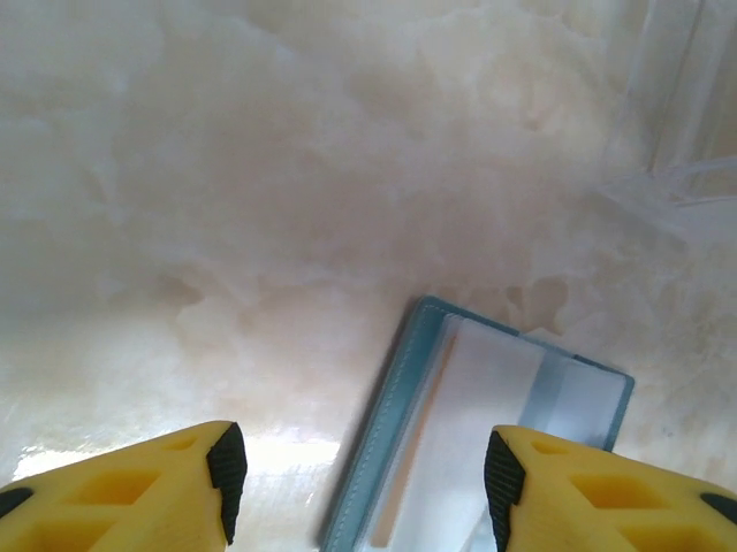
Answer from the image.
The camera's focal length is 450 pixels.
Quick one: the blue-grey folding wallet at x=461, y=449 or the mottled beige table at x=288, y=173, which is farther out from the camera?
the blue-grey folding wallet
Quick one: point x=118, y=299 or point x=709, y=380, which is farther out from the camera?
point x=709, y=380
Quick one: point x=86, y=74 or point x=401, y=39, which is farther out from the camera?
point x=401, y=39
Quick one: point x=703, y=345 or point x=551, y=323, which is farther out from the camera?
point x=703, y=345
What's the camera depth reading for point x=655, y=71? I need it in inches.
8.3 in
